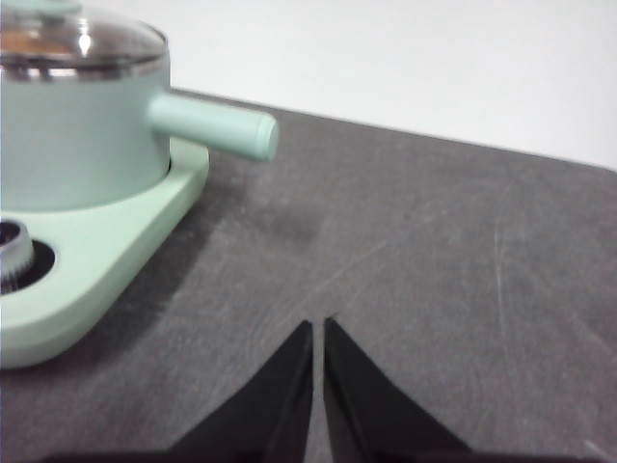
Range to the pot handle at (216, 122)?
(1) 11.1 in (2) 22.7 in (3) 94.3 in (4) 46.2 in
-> 1
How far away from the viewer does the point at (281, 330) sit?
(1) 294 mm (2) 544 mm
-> 1
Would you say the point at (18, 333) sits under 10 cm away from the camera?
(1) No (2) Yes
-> 1
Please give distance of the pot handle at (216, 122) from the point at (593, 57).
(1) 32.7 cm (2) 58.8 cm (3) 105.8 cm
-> 2
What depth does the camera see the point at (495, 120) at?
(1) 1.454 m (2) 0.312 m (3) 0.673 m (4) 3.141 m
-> 3
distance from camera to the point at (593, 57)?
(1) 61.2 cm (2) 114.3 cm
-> 1
